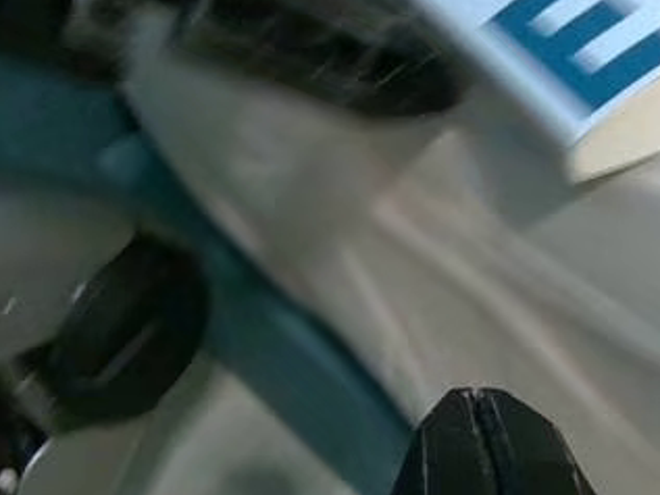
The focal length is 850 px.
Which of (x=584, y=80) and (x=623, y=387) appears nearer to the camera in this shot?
(x=584, y=80)

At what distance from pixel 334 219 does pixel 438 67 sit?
4.21 inches

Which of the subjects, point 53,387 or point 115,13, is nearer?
point 115,13

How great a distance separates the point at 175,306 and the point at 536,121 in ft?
0.88

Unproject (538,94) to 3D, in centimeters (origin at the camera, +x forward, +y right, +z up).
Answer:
(17.5, 4.4, 3.2)

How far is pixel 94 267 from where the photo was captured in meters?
0.38

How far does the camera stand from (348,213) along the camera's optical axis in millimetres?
296

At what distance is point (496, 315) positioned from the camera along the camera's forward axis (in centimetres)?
24.6

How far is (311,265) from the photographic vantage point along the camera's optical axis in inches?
13.53

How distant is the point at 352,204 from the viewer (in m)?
0.29

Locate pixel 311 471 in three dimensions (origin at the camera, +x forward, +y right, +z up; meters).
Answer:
(0.636, -0.015, -0.171)

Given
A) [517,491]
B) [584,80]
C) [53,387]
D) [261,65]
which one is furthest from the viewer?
[53,387]

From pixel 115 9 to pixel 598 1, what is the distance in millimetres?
105

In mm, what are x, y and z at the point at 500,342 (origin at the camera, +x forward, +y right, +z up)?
(252, 52, -29)

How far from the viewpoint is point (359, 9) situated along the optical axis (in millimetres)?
209

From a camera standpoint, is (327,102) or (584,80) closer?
(584,80)

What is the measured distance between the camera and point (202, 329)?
17.07 inches

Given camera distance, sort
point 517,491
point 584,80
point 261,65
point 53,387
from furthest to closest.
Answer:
point 53,387
point 261,65
point 584,80
point 517,491

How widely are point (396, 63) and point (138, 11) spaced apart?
62mm

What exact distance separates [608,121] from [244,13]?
8.6cm

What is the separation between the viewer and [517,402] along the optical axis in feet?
0.31

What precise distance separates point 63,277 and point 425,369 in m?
0.16

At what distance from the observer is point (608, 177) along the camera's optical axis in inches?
7.20
